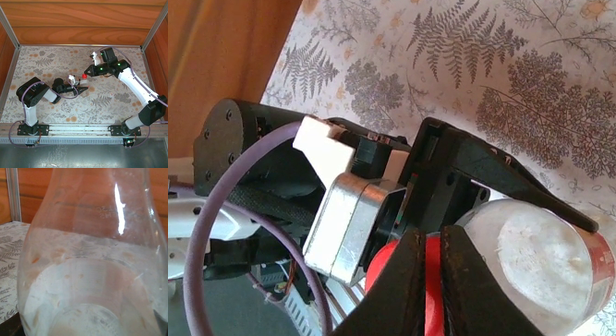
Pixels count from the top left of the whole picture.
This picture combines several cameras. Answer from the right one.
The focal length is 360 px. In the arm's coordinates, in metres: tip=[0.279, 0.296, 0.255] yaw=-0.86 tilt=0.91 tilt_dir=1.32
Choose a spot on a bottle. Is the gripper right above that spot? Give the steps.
Bottle: at (546, 269)
Going straight down, the gripper lands at: (561, 227)
Gap right in the image ≈ -0.008 m
Gap up in the image ≈ -0.020 m
Image right, in the arm's axes = (cos(yaw), sin(yaw)) = (cos(-0.86), sin(-0.86)) = (0.652, -0.758)
Image up, in the arm's axes = (-sin(yaw), cos(yaw)) = (0.758, 0.652)
Move = gap right * image right + gap up * image up = -0.008 * (0.652, -0.758) + (-0.020) * (0.758, 0.652) = (-0.020, -0.007) m
New position = tip + move = (0.279, 0.296) + (-0.020, -0.007) = (0.259, 0.289) m
Distance to move = sqrt((-0.020)^2 + (-0.007)^2) = 0.021 m
Lined up (within 0.02 m)? 0.021 >= 0.02, so no
